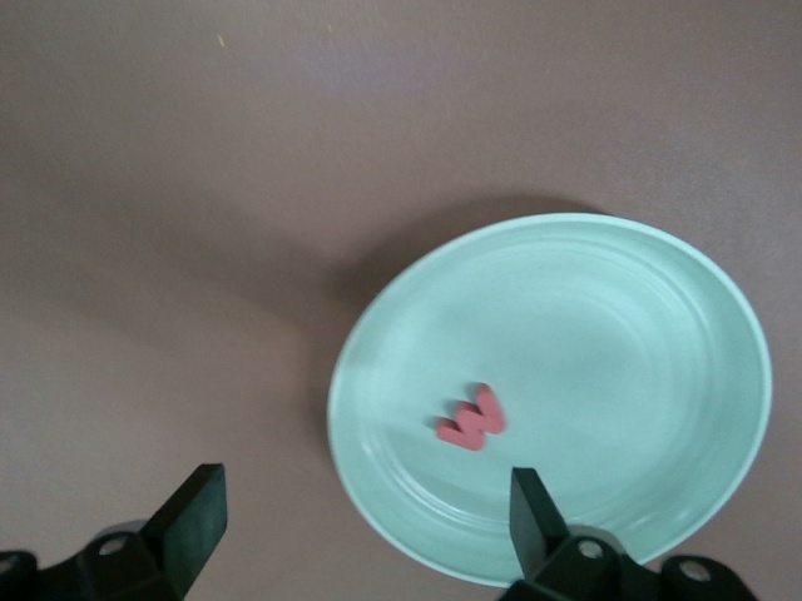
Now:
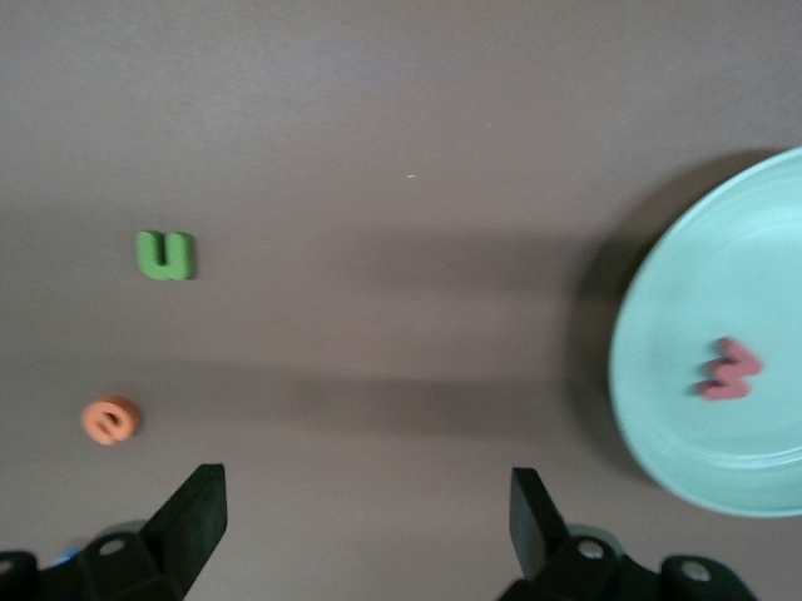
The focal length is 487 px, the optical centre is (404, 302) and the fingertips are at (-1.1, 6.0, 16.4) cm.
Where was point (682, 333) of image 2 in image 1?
[443, 360]
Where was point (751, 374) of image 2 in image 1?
[490, 432]
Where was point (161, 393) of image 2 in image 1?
out of view
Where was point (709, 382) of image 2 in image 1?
[449, 421]
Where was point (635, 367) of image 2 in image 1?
[382, 371]
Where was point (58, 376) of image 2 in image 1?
out of view
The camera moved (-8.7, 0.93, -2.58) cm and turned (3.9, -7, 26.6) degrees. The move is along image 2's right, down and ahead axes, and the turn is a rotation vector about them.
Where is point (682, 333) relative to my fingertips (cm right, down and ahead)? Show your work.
Same point in image 1: (443, 360)
Lens distortion: small
Without the rotation = (443, 360) rotated by (-3.9, 7, -26.6) degrees = (533, 356)
Shift in x = 533 - 682 = -149 px
Pixels from centre = 533 - 404 = 129 px
Depth = (focal length * move right - pixels from centre * move ahead) / shift = (487 * (-8.7) - 129 * (-2.58)) / (-149) = (-4236.9 - (-332.82)) / (-149) = -3904.08 / (-149) = 26.2 cm
Right of the camera = (x - centre x) * depth / focal length = (682 - 404) * 26.2 / 487 = 15.0 cm
Down from the camera = (y - centre y) * depth / focal length = (333 - 302) * 26.2 / 487 = 1.7 cm
From the fingertips = (right, down, depth) - fingertips = (15.0, 1.7, 26.2) - (-1.1, 6.0, 16.4) = (16.1, -4.3, 9.8) cm
Would the fingertips close on that exact spot? no
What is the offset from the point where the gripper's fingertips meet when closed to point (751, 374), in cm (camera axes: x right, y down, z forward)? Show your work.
Same point in image 1: (490, 432)
Lens distortion: small
Without the rotation = (490, 432) rotated by (-3.9, 7, -26.6) degrees = (614, 403)
Shift in x = 614 - 751 = -137 px
Pixels from centre = 614 - 404 = 210 px
Depth = (focal length * move right - pixels from centre * move ahead) / shift = (487 * (-8.7) - 210 * (-2.58)) / (-137) = (-4236.9 - (-541.8)) / (-137) = -3695.1 / (-137) = 27.0 cm
Right of the camera: about 19.5 cm
Down from the camera: about 4.1 cm
From the fingertips = (right, down, depth) - fingertips = (19.5, 4.1, 27.0) - (-1.1, 6.0, 16.4) = (20.6, -1.9, 10.6) cm
Would the fingertips close on that exact spot? no
